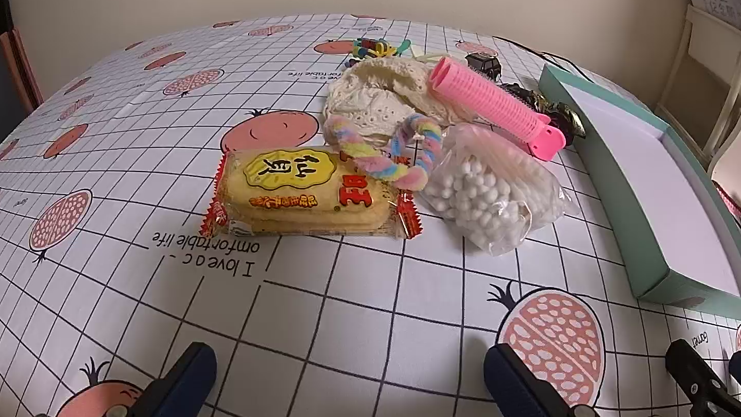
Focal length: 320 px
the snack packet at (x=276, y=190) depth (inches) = 5
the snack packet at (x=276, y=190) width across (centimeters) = 4
